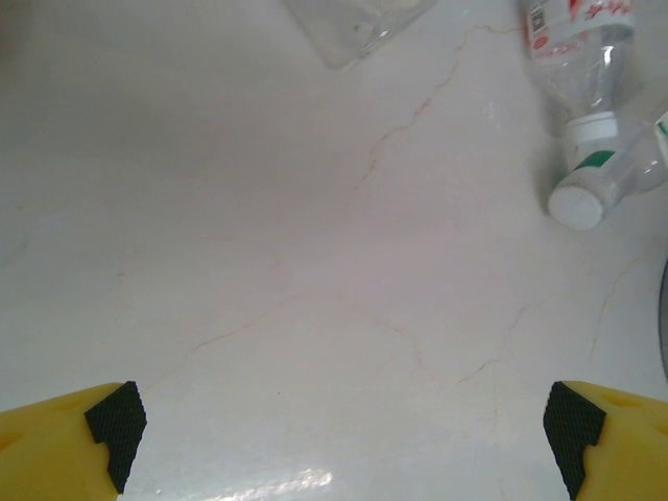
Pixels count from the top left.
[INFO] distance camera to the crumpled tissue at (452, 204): Can't see any crumpled tissue
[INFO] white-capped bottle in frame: True
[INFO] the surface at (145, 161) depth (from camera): 17.5 centimetres
